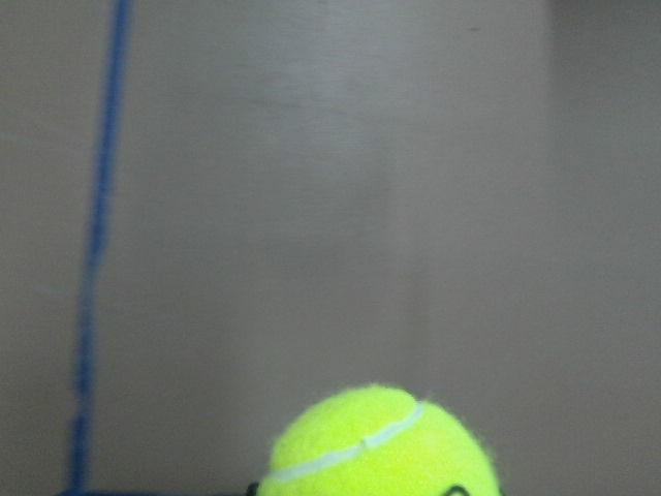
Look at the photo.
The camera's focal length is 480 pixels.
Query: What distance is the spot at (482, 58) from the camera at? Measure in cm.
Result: 31.5 centimetres.
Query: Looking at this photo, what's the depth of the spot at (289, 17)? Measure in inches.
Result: 11.8 inches.
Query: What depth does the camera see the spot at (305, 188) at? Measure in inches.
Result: 11.5 inches.
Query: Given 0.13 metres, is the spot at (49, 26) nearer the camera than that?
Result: Nope.
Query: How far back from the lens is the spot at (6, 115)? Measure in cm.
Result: 27.3 centimetres.
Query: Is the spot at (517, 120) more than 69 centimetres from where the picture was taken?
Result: Nope.
